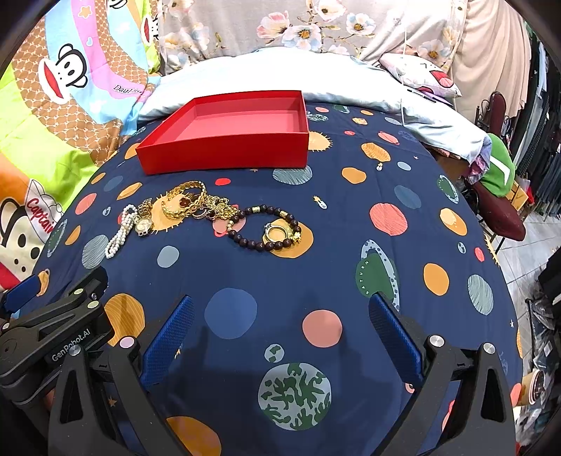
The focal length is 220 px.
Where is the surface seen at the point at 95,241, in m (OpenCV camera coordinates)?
(-0.233, 0.007, 0.197)

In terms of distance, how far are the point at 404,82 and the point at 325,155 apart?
0.90 meters

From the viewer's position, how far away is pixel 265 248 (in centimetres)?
19.3

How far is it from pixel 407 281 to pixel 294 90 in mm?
412

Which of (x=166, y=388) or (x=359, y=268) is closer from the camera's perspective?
(x=166, y=388)

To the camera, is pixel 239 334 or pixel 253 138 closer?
pixel 239 334

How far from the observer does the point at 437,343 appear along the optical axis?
0.06 m

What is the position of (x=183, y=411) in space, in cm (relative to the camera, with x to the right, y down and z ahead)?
(-7.1, 12.6, 10.6)

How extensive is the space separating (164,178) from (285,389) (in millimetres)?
289

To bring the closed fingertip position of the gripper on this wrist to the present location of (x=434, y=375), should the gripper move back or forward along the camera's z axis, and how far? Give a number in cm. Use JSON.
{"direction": "back", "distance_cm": 8.2}

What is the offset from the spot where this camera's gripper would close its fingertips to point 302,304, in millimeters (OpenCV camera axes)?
(15, 17, 34)

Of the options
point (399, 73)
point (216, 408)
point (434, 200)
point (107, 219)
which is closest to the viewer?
point (216, 408)

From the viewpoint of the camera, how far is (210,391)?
0.390 ft

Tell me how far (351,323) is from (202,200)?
19.3 centimetres

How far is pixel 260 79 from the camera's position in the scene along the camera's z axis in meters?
0.52

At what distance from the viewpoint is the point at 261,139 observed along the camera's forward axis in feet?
0.79

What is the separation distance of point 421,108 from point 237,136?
1.899 ft

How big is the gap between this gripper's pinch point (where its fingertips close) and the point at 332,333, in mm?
55

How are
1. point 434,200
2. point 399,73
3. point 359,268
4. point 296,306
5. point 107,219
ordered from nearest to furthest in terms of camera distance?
point 296,306, point 359,268, point 107,219, point 434,200, point 399,73

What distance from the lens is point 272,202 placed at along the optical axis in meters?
0.23

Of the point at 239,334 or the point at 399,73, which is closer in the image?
the point at 239,334

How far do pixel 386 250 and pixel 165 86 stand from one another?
85.8cm

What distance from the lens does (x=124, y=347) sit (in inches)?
2.37

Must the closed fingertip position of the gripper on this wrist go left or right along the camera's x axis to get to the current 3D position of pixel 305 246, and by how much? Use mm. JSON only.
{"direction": "right", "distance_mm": 21}

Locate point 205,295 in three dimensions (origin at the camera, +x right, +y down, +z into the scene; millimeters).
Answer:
(-63, 49, 167)

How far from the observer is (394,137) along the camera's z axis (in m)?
0.36

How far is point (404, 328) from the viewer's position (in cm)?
7.7
